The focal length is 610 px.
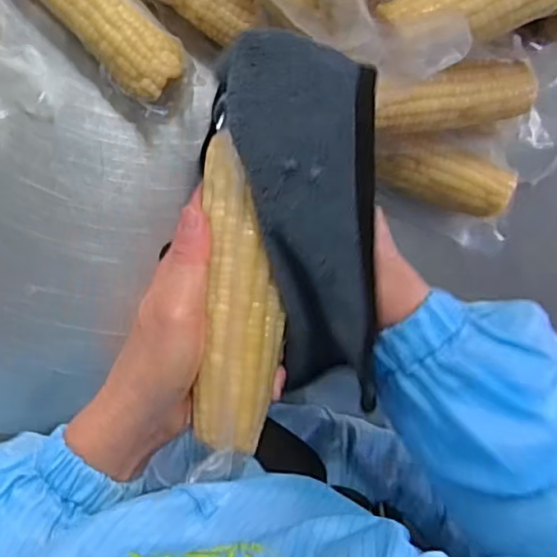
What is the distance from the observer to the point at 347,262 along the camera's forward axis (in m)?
0.29

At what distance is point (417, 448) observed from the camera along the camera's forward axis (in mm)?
347

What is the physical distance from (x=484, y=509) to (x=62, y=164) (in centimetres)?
34.9

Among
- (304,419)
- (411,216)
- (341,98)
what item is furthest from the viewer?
(411,216)

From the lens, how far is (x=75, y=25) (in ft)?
1.28

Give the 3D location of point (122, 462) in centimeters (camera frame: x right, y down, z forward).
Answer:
(-8.4, 9.5, 32.5)

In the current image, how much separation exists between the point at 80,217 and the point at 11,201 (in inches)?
2.10

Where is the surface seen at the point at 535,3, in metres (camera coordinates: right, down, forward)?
(0.145, -0.161, 0.363)

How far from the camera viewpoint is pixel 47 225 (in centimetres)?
45.5

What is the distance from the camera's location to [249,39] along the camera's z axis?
1.018ft

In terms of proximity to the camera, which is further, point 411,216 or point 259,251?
point 411,216

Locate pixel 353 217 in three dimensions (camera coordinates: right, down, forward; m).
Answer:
(0.032, -0.030, 0.288)

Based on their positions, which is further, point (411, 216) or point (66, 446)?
point (411, 216)

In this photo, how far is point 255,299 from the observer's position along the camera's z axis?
320mm

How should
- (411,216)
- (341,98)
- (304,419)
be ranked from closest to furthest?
(341,98), (304,419), (411,216)

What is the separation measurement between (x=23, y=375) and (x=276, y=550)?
30.2cm

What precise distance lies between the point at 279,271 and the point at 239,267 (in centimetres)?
2.1

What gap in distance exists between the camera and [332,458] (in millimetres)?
421

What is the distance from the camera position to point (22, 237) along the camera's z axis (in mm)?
452

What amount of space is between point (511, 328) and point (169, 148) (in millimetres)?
267

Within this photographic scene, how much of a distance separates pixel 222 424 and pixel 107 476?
6.7cm

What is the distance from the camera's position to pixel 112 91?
0.43 m
